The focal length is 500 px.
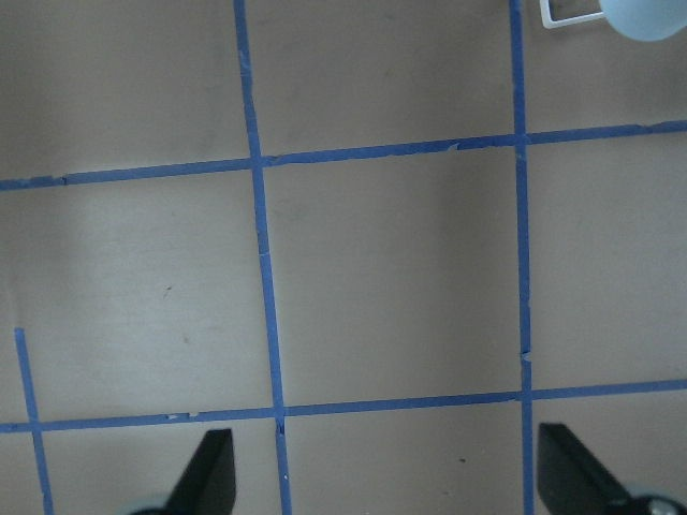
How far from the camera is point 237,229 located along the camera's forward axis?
1.520 ft

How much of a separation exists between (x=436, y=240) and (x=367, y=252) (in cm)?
6.4

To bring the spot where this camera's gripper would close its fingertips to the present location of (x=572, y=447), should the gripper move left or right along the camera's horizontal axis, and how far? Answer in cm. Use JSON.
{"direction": "right", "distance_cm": 4.6}

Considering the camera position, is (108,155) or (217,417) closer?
(108,155)

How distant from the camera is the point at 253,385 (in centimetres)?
48.4

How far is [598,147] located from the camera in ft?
1.46

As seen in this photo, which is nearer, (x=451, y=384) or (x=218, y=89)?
(x=218, y=89)

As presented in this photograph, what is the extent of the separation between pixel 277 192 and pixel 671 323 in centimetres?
38.6

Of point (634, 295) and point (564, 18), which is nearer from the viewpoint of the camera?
point (564, 18)

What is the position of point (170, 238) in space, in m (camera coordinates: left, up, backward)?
(0.164, 0.018, -0.466)

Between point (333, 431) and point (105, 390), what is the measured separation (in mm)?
227

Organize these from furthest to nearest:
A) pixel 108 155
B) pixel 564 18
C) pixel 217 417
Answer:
pixel 217 417
pixel 108 155
pixel 564 18

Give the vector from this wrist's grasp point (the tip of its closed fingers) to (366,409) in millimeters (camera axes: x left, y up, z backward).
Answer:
(-8, -89, -324)

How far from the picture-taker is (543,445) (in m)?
0.14

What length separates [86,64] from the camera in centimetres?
44.7

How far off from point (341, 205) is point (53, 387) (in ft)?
1.10

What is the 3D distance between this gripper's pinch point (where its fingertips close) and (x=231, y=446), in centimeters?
4.8

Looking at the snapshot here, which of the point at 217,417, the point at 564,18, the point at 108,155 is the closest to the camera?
the point at 564,18

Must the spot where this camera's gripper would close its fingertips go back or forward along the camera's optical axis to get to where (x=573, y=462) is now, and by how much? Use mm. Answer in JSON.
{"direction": "back", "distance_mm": 39}

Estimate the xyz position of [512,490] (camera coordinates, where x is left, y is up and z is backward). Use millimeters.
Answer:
(-164, -230, -491)

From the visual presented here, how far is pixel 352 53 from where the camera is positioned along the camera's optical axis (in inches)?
17.28

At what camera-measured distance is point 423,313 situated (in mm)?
470

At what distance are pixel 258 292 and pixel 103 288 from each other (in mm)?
148

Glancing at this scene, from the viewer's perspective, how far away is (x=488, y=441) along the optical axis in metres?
0.48

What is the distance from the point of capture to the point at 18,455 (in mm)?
501

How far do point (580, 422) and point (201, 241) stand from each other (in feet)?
1.31

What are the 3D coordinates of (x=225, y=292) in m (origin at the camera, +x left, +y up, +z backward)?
(0.113, -0.033, -0.472)
